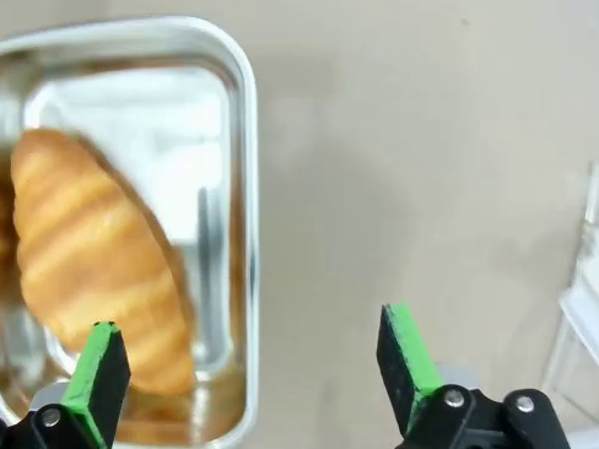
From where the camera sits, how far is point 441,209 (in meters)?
0.23

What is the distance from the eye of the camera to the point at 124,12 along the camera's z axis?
0.631ft

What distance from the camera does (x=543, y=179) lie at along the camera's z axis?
23.3 centimetres

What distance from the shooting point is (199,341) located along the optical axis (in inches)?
9.02

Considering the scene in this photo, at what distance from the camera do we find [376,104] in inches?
8.47

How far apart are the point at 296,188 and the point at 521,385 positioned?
20.0 cm

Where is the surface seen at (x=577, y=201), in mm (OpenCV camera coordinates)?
(172, -14, 239)

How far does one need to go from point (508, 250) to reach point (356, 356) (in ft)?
0.35

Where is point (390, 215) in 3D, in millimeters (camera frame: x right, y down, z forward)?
(47, -5, 227)

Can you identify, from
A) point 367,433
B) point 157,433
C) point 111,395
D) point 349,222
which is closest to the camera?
point 111,395

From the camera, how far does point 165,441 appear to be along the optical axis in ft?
0.60

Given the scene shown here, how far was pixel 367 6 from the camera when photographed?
205 millimetres

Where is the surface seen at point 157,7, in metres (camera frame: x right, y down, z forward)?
(-0.068, -0.107, 0.194)

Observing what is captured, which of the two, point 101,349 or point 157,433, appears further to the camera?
point 157,433

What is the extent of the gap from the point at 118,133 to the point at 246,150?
6.4cm

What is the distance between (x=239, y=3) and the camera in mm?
198

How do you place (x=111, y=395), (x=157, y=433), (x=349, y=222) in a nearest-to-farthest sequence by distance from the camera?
(x=111, y=395) → (x=157, y=433) → (x=349, y=222)

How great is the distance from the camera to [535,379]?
0.26m

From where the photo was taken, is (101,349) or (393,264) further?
(393,264)

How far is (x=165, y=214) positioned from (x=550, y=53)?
0.23 meters

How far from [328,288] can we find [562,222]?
15.0 centimetres

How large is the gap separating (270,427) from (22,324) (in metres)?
0.15
